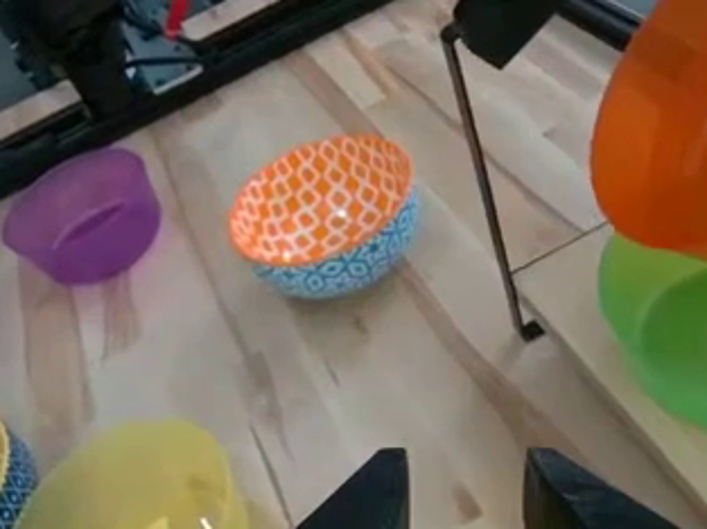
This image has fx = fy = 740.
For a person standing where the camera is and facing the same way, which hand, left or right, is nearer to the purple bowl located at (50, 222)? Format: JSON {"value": "left"}
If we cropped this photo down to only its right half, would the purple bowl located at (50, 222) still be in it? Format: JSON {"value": "no"}
